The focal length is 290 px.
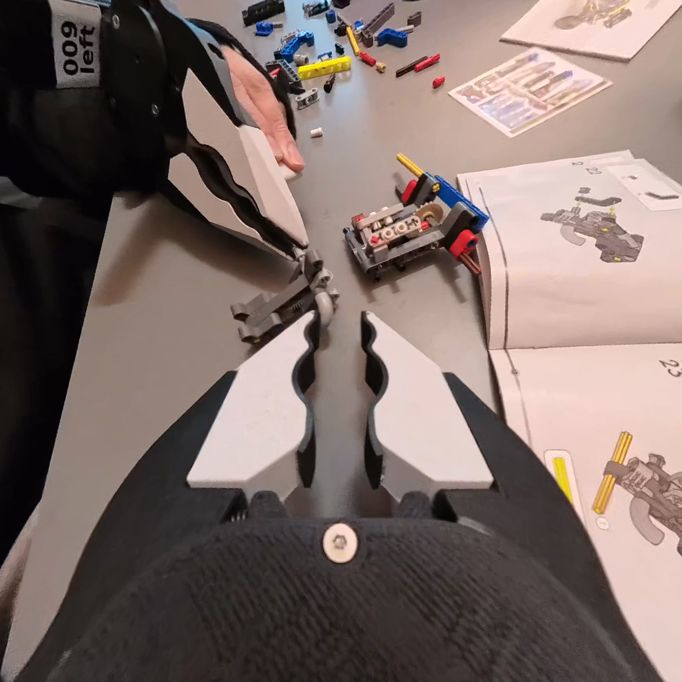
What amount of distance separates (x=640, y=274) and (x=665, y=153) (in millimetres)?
116

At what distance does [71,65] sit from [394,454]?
25.5 centimetres

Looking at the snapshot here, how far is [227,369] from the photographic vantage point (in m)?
0.18

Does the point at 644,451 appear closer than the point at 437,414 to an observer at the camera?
No

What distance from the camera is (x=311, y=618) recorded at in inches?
1.65

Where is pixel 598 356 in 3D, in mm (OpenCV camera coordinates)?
(123, 7, 139)

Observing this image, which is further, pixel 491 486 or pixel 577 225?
pixel 577 225

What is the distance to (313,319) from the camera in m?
0.12

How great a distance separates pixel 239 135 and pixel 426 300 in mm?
133

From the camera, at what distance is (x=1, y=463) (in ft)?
0.65

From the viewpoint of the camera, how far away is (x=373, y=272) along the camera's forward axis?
16.9 centimetres

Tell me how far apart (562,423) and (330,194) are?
0.685 ft

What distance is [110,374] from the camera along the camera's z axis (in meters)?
0.20

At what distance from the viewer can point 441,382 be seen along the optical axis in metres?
0.09

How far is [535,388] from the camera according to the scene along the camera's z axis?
136 mm

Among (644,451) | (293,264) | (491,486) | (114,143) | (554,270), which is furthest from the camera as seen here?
(114,143)

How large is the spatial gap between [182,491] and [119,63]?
9.21 inches

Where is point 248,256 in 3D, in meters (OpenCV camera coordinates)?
(-0.070, -0.064, 0.218)

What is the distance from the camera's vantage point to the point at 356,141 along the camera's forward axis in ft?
0.81

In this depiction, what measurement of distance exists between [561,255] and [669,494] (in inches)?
4.23

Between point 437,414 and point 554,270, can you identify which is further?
point 554,270

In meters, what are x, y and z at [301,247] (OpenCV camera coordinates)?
(-0.023, -0.054, 0.168)

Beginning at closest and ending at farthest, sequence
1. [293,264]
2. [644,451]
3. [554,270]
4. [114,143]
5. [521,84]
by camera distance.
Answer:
[644,451] < [554,270] < [293,264] < [521,84] < [114,143]
